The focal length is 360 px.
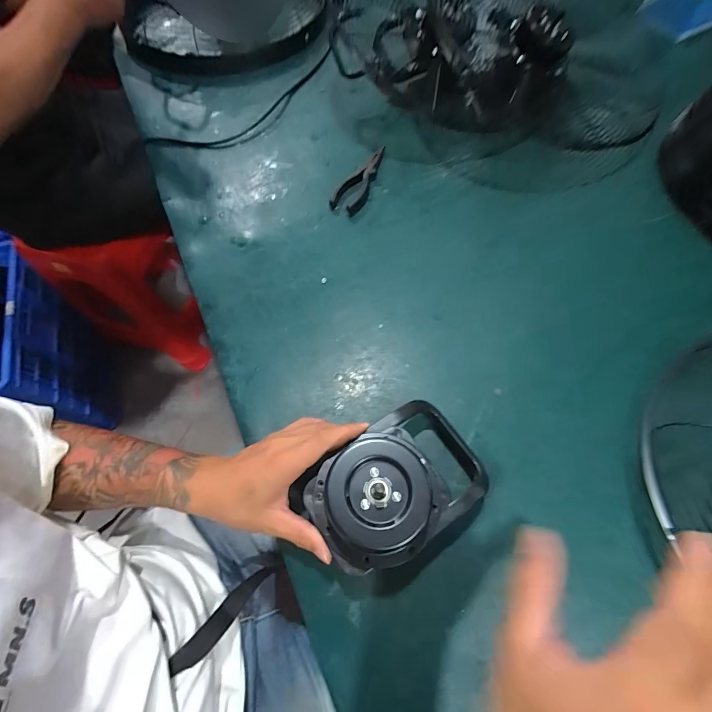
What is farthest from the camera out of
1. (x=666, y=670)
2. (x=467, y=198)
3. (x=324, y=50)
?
(x=324, y=50)

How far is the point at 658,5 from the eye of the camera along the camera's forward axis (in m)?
0.69

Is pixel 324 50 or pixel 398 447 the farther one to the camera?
pixel 324 50

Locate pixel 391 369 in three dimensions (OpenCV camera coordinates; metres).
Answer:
(0.043, 0.017, 0.438)

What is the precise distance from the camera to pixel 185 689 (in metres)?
0.34

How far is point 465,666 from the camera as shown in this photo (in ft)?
1.03

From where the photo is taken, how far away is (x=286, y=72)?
0.74 metres

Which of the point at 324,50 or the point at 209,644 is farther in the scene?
the point at 324,50

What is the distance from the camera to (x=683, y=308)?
461 millimetres

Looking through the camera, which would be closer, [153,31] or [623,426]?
[623,426]

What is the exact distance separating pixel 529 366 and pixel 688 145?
0.47 metres

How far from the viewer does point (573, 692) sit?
17.2cm

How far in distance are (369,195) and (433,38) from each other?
268 millimetres

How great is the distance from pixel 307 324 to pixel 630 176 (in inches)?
22.08

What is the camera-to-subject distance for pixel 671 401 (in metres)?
0.41

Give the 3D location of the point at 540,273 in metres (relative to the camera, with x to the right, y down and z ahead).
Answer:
(0.247, -0.111, 0.478)

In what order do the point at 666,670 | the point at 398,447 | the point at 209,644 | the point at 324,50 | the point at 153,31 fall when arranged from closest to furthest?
1. the point at 666,670
2. the point at 398,447
3. the point at 209,644
4. the point at 324,50
5. the point at 153,31

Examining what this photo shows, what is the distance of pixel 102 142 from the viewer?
687mm

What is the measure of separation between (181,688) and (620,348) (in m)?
0.59

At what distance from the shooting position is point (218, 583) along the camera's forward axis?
43.8 centimetres

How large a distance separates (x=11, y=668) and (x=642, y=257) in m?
0.74

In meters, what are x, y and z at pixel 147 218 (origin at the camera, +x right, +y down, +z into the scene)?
(-0.454, -0.299, 0.776)

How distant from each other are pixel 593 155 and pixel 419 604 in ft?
2.20
